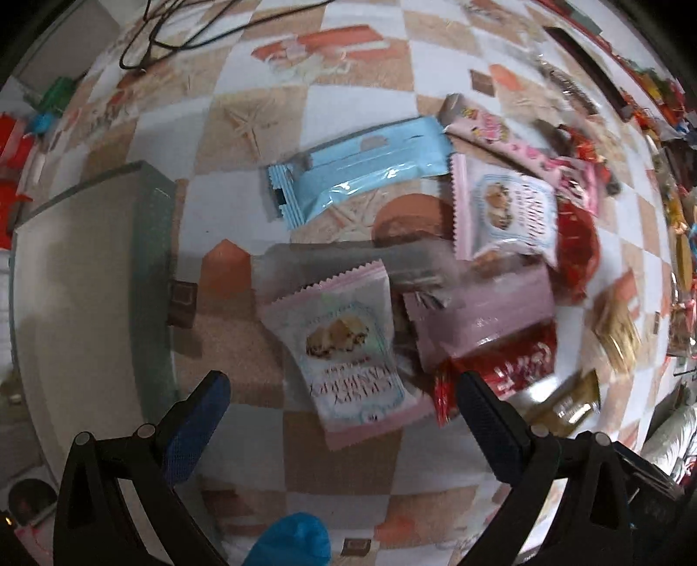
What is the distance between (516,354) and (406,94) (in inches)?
6.75

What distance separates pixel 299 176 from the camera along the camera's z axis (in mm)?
128

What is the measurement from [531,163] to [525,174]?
1.5cm

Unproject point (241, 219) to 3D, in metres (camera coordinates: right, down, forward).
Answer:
(-0.058, -0.044, 0.141)

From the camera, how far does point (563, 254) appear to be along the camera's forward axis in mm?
119

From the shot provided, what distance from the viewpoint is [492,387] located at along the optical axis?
122mm

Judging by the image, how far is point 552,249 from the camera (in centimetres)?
12.2

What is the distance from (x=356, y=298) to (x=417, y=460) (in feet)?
0.37

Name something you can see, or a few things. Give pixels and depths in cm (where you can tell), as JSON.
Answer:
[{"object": "pink-and-white cookie packet", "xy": [348, 353]}, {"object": "pink packet", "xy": [479, 309], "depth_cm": 12.9}, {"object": "grey-green bin", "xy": [91, 283]}, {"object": "red packet", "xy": [509, 365], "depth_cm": 12.0}, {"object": "light blue wrapper", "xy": [361, 173], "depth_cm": 12.5}]

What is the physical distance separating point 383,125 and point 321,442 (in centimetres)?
19.3

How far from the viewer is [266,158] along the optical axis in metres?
0.14

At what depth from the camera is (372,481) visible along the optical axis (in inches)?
5.70

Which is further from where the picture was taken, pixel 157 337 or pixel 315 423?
pixel 315 423

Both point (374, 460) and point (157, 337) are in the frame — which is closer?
point (157, 337)

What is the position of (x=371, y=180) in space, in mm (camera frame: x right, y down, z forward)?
(15, -59, 126)

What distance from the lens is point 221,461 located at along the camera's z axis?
147 mm

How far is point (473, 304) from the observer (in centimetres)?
13.0
